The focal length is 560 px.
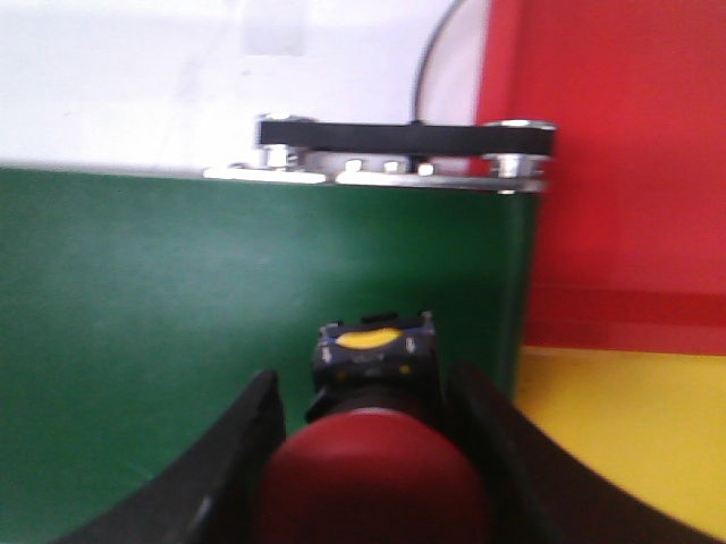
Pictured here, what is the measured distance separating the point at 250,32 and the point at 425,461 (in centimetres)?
24.0

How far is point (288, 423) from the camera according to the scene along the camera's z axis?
0.21m

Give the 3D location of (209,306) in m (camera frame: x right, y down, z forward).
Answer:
(-0.056, 0.018, 0.209)

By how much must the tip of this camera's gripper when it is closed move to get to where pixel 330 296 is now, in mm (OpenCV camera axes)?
(-14, -18, 91)

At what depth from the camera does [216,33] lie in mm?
269

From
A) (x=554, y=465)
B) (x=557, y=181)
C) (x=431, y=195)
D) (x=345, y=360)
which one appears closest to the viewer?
(x=554, y=465)

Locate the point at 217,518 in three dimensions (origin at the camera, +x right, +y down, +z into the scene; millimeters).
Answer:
(-17, 31, 67)

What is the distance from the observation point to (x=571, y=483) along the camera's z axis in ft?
0.23

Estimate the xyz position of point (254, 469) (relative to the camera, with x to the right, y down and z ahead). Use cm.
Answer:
(-1.6, 3.2, 8.5)

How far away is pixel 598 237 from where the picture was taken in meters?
0.27

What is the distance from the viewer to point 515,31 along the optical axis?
0.793ft

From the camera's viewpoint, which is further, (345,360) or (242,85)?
(242,85)

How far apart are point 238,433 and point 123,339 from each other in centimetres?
14.3

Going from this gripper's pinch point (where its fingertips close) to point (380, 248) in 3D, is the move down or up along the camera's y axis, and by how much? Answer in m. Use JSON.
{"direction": "up", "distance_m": 0.036}

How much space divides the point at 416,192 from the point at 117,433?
0.15m

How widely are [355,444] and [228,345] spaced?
0.14 metres

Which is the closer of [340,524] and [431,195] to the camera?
[340,524]

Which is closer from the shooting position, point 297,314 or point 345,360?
point 345,360

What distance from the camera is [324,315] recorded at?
209 millimetres

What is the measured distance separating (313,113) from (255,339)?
0.12 m

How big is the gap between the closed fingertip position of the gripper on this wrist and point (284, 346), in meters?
0.10

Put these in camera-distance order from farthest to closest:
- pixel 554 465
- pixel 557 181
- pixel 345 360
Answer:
pixel 557 181, pixel 345 360, pixel 554 465

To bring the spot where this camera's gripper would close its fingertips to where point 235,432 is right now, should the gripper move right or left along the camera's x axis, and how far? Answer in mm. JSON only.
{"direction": "left", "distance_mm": 22}

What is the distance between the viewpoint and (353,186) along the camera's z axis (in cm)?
20.2

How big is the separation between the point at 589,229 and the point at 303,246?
0.15m

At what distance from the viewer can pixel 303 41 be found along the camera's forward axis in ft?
0.88

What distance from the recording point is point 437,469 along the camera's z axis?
8.1 cm
